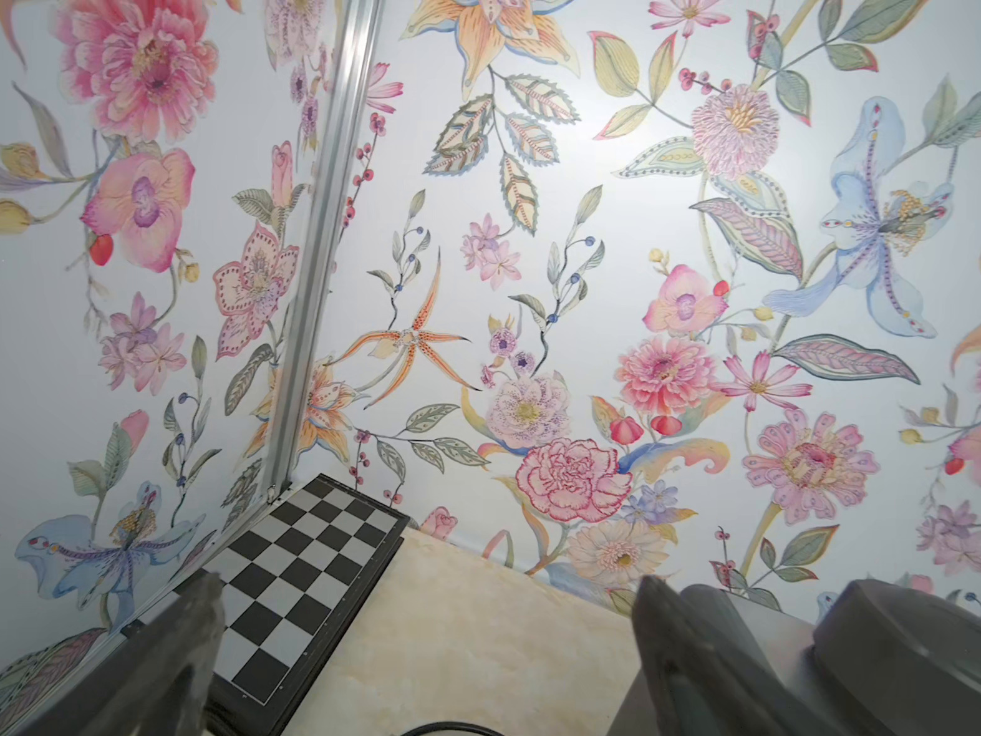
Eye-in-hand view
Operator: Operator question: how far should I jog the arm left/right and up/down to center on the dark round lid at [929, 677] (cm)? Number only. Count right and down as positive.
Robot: +21, +10
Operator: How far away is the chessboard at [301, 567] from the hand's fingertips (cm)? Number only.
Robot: 44
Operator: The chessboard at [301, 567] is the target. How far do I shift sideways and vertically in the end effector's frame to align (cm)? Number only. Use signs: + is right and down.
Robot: -15, +32
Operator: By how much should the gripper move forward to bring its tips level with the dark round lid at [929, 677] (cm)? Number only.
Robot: 4
